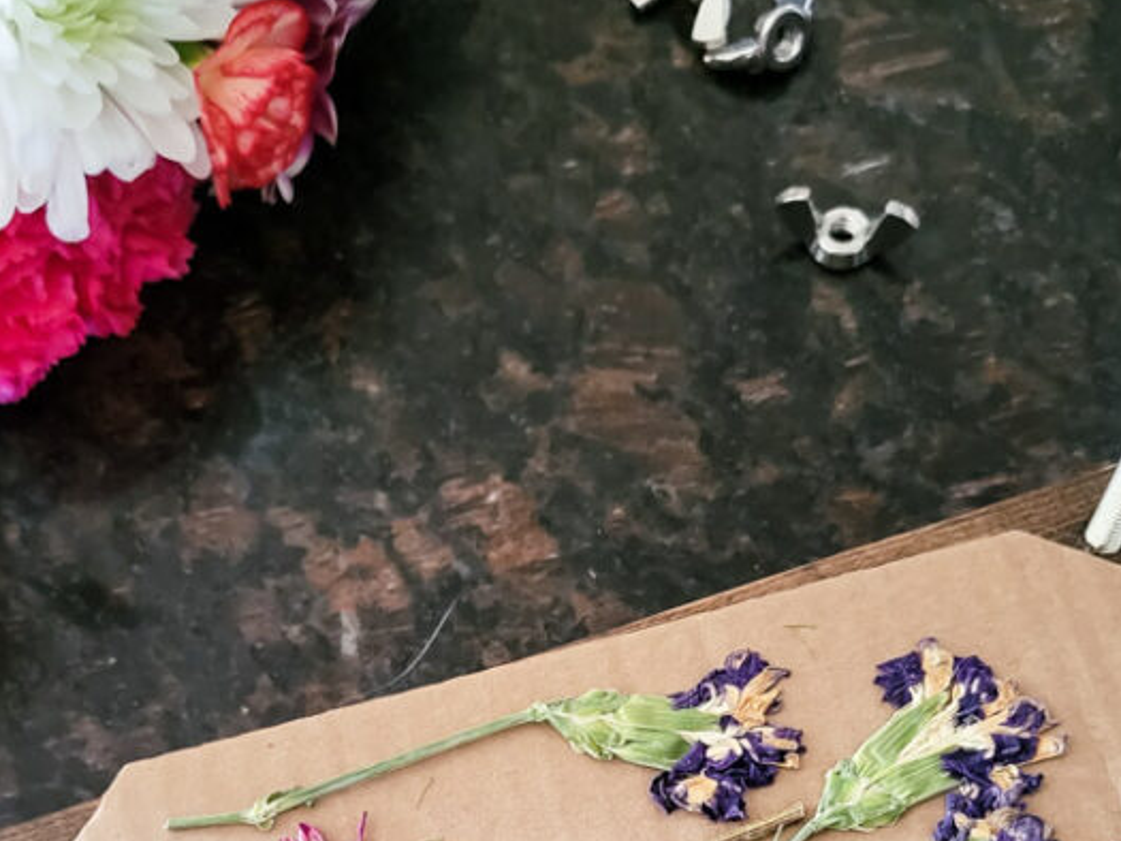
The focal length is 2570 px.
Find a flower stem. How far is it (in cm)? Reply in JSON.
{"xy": [355, 778], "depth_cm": 45.3}
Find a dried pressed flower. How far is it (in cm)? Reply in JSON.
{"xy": [616, 728], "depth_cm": 45.3}
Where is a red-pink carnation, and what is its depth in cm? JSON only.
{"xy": [43, 274], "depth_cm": 47.9}
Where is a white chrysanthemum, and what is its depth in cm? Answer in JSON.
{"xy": [62, 41], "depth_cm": 43.8}
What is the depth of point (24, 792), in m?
0.493
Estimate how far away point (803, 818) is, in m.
0.451
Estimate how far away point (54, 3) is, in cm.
43.1
